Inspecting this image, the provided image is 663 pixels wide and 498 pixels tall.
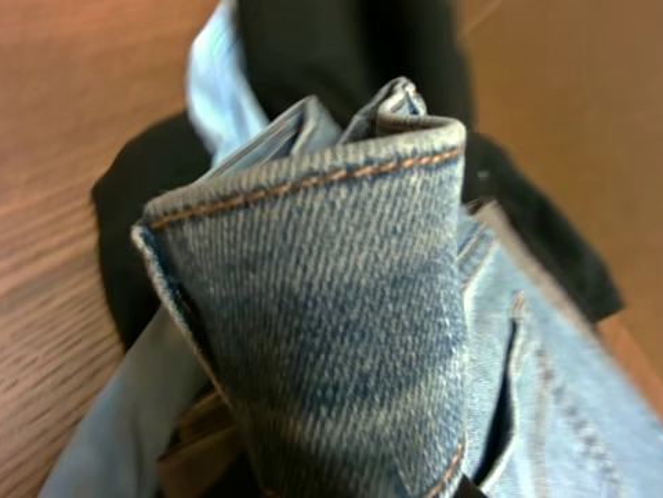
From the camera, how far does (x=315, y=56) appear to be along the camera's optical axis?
0.735ft

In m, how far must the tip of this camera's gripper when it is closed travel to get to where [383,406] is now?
0.036

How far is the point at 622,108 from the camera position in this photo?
303 millimetres

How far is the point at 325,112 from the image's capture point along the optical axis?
0.227 metres

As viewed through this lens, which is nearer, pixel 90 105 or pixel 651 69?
pixel 90 105

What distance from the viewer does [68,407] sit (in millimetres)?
157

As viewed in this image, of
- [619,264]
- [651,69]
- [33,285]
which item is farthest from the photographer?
[619,264]

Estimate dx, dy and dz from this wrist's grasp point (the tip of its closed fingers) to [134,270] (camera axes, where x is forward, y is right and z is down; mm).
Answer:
(87, -81, -26)

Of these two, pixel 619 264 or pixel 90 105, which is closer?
pixel 90 105

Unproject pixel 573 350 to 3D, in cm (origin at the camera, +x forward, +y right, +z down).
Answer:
(21.7, 12.0, 5.0)

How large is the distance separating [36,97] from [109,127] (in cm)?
2.9

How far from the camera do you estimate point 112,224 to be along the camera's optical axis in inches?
7.20

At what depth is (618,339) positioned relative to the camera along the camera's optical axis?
36.7 centimetres

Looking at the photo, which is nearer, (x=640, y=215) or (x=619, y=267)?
(x=640, y=215)

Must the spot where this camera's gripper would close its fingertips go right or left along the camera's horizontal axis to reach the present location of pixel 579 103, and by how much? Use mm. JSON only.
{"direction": "right", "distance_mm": 177}

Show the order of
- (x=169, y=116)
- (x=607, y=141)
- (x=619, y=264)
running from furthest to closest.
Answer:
(x=619, y=264), (x=607, y=141), (x=169, y=116)

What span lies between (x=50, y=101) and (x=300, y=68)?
0.368ft

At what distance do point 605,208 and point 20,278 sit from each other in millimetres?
374

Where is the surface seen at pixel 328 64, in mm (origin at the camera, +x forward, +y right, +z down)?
(225, -2, -93)

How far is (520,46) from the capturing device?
0.321m

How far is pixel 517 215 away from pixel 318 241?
28.8 centimetres

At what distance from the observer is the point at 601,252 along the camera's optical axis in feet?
1.182

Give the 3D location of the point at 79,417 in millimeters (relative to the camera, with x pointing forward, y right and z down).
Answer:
(158, -88, 59)

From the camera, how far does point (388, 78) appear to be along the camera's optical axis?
23.1 cm

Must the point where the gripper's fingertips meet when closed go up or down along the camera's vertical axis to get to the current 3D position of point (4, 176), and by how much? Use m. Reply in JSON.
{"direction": "up", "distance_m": 0.062}

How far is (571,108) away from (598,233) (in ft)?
0.341

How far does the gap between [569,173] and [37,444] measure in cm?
36.6
